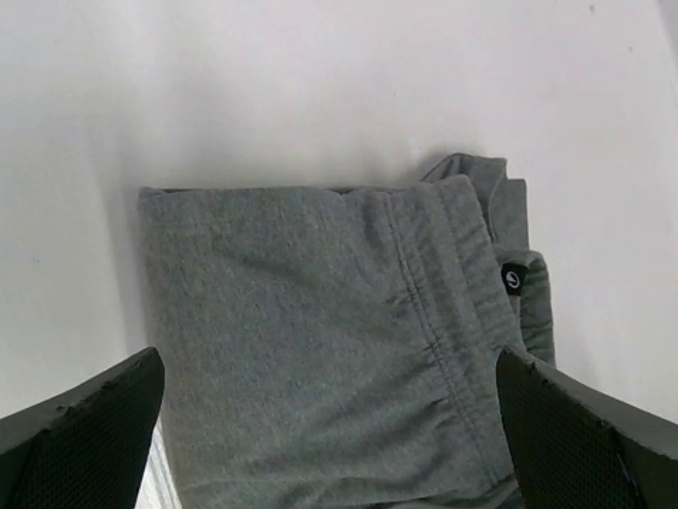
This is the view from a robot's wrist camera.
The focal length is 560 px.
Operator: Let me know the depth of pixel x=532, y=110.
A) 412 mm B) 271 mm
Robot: A
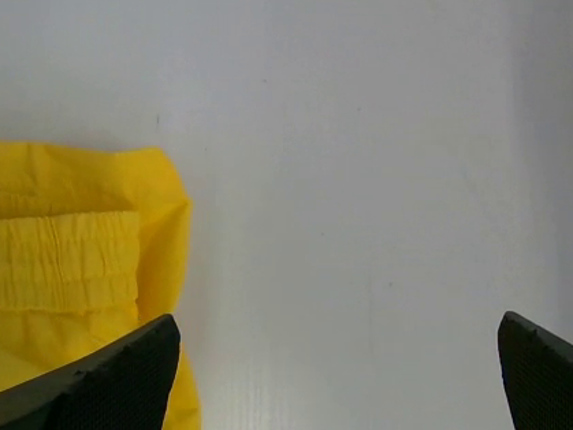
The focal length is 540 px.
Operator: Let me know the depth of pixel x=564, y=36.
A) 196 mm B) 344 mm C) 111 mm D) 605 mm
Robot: D
